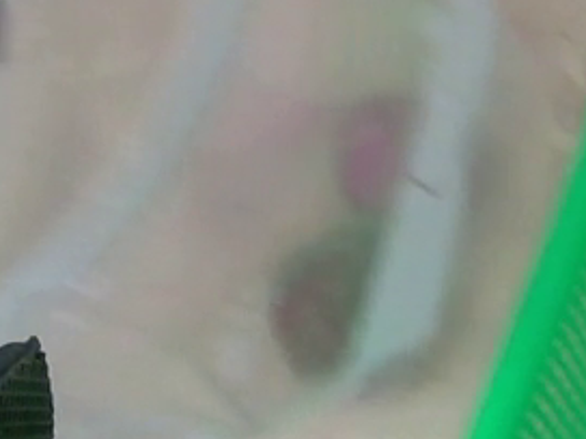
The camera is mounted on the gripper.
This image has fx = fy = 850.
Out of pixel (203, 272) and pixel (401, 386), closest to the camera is pixel (401, 386).
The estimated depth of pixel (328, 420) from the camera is 18.3 inches.
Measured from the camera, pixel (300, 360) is 19.0 inches away.
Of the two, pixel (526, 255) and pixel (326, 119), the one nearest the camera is pixel (526, 255).
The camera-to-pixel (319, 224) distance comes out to 19.5 inches.
